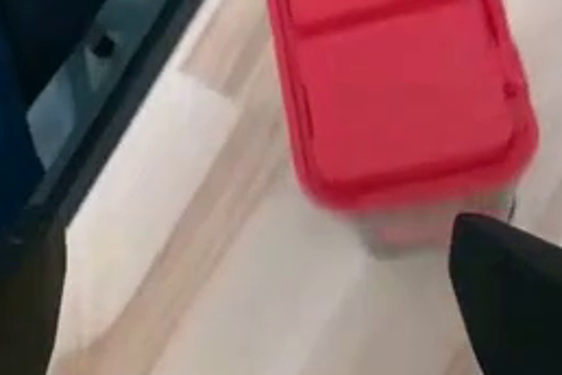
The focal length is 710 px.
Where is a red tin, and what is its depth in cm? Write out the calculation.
Pixel: (401, 73)
Endpoints: (285, 116), (518, 49)
Apparent span = sqrt((518 - 285)**2 + (116 - 49)**2) = 242 px
True span ~ 4.7 cm
Distance = focal length * true span / apparent span = 710 * 4.7 / 242 = 13.8 cm
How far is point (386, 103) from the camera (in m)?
0.14
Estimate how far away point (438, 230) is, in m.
0.18
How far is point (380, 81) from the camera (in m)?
0.14
